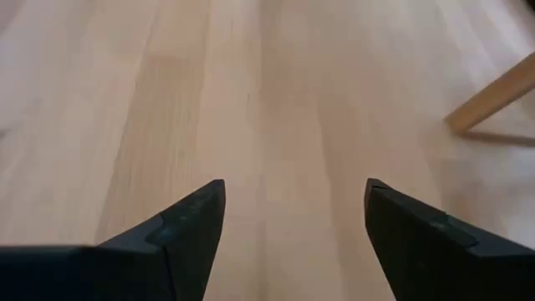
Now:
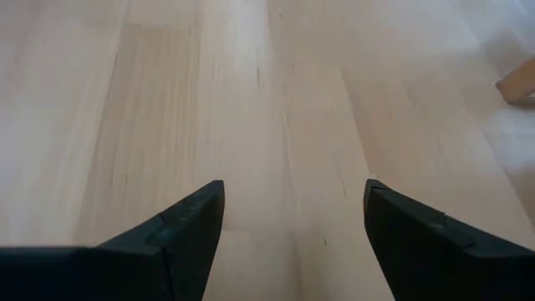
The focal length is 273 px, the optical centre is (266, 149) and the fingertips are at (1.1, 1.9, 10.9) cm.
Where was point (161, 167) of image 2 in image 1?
[167, 171]
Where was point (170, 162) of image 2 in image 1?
[174, 168]
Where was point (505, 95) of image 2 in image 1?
[452, 127]
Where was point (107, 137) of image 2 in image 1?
[127, 147]
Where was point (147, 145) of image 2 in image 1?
[157, 154]
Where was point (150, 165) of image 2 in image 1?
[159, 170]
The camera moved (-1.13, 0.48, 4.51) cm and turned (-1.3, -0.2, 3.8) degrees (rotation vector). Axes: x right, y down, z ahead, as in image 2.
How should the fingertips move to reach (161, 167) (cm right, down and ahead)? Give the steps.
Match in image 1: (167, 171)
Lens distortion: small, but there's too little parallax to triangulate reliably
Depth by eye ≈ 13.5 cm
Right of the camera = (x − centre x) × depth ÷ focal length = (161 − 266) × 13.5 ÷ 273 = -5.2 cm
Down from the camera = (y − centre y) × depth ÷ focal length = (167 − 149) × 13.5 ÷ 273 = 0.9 cm
Offset = (right, down, depth) − fingertips = (-5.2, 0.9, 13.5) − (1.1, 1.9, 10.9) = (-6.3, -1.0, 2.6) cm
Between the fingers? no
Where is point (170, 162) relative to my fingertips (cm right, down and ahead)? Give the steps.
Match in image 1: (174, 168)
Lens distortion: small
With the camera's turn undone = (174, 168) rotated by (1.3, 0.2, -3.8) degrees = (176, 168)
Parallax in x = 176 − 170 = 6 px, too small to triangulate
Depth by eye ≈ 13.7 cm
Right of the camera = (x − centre x) × depth ÷ focal length = (170 − 266) × 13.7 ÷ 273 = -4.8 cm
Down from the camera = (y − centre y) × depth ÷ focal length = (162 − 149) × 13.7 ÷ 273 = 0.7 cm
Offset = (right, down, depth) − fingertips = (-4.8, 0.7, 13.7) − (1.1, 1.9, 10.9) = (-5.9, -1.2, 2.8) cm
Between the fingers? no
